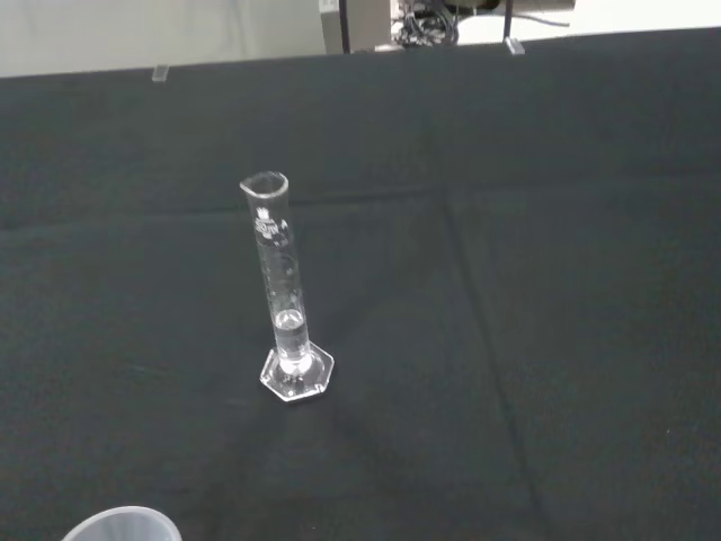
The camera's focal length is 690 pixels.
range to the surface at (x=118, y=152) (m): 0.824
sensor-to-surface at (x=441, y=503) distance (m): 0.491
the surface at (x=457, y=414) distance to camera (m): 0.543
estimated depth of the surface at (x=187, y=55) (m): 1.776
